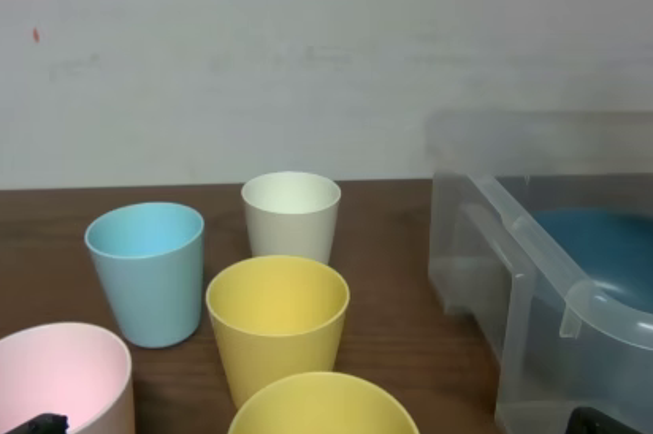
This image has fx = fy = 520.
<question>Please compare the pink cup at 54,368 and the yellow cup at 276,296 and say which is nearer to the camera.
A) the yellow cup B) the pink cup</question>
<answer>B</answer>
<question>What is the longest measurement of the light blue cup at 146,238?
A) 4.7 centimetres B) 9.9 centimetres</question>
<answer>B</answer>
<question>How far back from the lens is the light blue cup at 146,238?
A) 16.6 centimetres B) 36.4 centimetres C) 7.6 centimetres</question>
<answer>B</answer>
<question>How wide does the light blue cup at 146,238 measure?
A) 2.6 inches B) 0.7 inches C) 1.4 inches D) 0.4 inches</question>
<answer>A</answer>
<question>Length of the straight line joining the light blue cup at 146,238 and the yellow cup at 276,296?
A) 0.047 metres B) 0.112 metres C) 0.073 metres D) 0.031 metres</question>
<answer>B</answer>
